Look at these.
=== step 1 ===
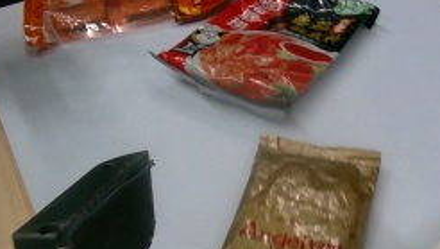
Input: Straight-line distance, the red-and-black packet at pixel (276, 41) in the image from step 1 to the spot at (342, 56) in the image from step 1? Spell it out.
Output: eight centimetres
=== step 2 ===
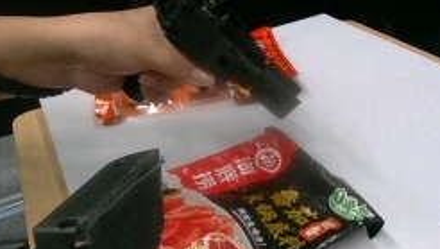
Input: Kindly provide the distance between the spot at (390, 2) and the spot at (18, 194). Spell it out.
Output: one hundred fifty-eight centimetres
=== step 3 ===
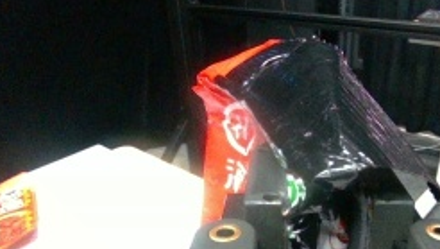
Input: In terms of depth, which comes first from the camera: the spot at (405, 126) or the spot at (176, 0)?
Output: the spot at (176, 0)
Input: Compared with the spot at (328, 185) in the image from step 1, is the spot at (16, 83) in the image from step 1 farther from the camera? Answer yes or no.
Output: yes
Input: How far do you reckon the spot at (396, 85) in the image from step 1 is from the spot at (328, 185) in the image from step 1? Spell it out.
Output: sixteen centimetres
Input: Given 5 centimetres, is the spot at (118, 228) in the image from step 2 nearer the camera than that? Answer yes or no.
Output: no
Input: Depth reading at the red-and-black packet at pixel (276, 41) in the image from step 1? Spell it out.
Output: thirty-seven centimetres
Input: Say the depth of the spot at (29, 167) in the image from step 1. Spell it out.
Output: thirty-five centimetres
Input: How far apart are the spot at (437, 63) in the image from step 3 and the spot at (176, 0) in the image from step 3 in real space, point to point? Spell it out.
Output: one hundred thirty-three centimetres
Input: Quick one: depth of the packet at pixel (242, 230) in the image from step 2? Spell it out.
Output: twenty-nine centimetres
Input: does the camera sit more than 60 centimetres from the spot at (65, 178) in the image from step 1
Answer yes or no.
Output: no
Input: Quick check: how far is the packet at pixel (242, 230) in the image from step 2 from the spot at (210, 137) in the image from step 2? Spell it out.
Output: seventeen centimetres
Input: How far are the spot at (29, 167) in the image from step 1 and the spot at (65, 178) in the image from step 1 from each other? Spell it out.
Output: four centimetres
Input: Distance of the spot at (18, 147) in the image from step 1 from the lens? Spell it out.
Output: thirty-seven centimetres
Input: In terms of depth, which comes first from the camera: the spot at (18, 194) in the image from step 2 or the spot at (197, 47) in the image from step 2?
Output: the spot at (197, 47) in the image from step 2
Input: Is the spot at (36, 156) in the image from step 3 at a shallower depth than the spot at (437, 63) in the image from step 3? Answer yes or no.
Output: yes
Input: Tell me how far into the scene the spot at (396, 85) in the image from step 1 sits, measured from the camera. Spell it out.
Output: thirty-six centimetres
